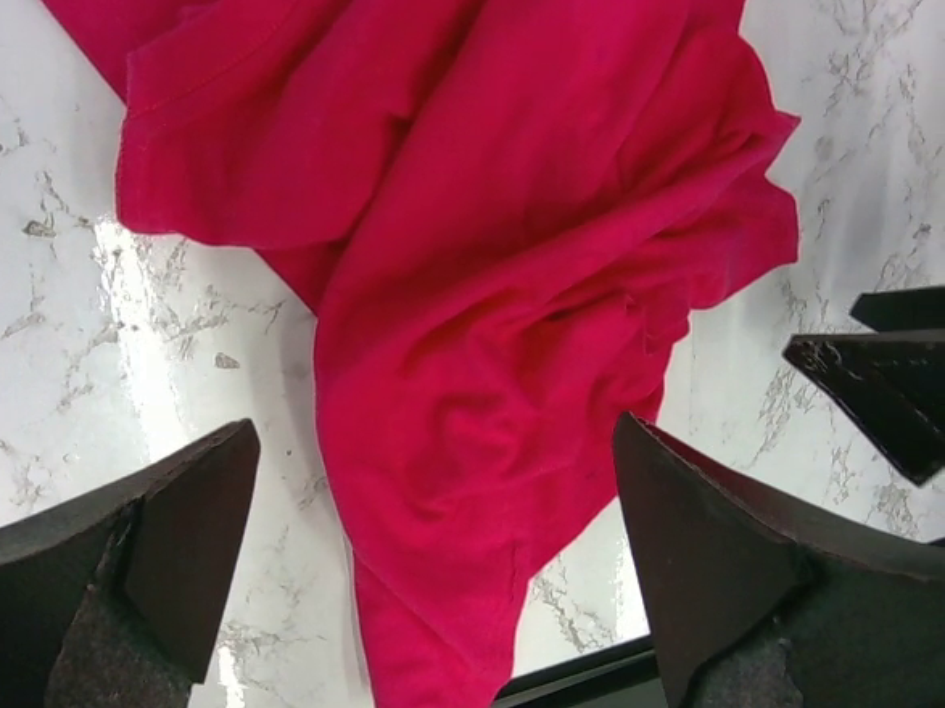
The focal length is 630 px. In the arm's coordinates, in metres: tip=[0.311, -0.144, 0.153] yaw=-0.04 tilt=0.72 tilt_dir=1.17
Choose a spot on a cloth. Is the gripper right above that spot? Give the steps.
Cloth: at (499, 169)
Going straight down, the gripper lands at: (353, 344)
Gap right in the picture: about 0.062 m
Gap up in the picture: about 0.070 m
Picture right, in the arm's axes = (cos(yaw), sin(yaw)) = (cos(-0.04), sin(-0.04)) = (0.999, -0.040)
Picture up, in the arm's axes = (-sin(yaw), cos(yaw)) = (0.040, 0.999)
Move = gap right * picture right + gap up * picture up = 0.062 * (0.999, -0.040) + 0.070 * (0.040, 0.999) = (0.065, 0.067) m
New position = tip + move = (0.311, -0.144) + (0.065, 0.067) = (0.376, -0.077) m
Distance to move = sqrt(0.065^2 + 0.067^2) = 0.093 m
Lined up (within 0.02 m)? 0.093 >= 0.02, so no
